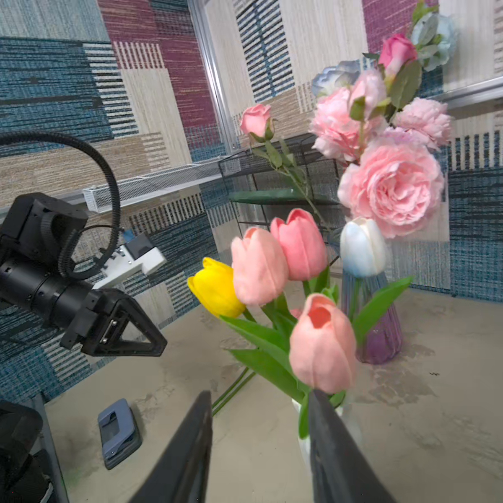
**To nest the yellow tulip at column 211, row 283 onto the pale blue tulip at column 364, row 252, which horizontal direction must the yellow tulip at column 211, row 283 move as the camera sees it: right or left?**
right

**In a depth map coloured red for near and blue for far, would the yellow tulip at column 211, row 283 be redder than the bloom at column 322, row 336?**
no

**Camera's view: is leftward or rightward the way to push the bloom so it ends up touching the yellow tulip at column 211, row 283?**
leftward

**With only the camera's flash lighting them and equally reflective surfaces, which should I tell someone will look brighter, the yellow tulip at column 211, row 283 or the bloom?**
the bloom

